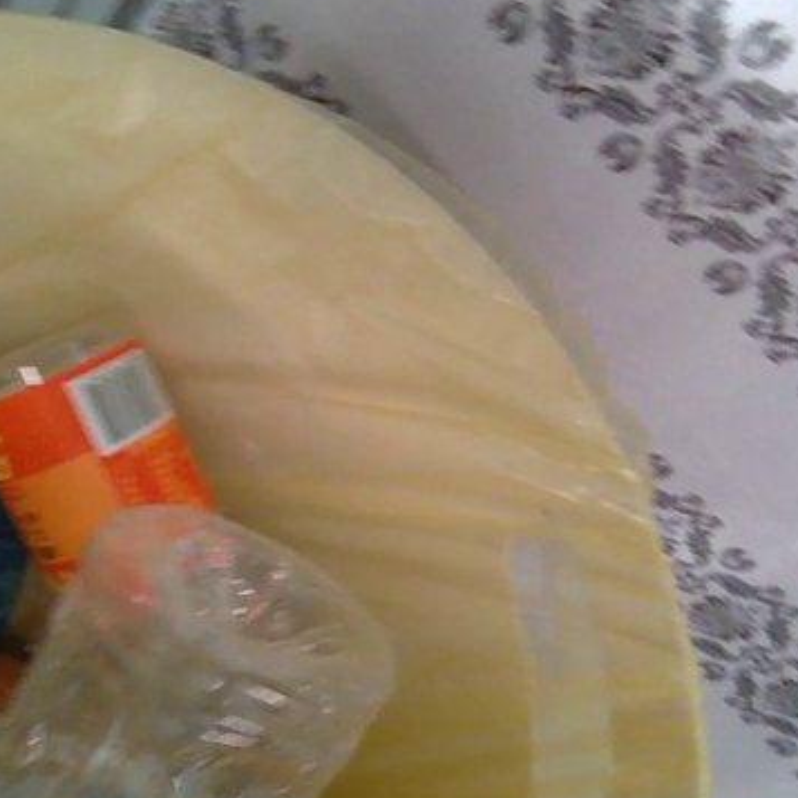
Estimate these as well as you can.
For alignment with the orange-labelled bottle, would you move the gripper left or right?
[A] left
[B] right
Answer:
A
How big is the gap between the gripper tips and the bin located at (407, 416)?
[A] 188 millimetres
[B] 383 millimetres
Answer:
A
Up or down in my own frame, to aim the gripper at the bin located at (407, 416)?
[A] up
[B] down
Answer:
B
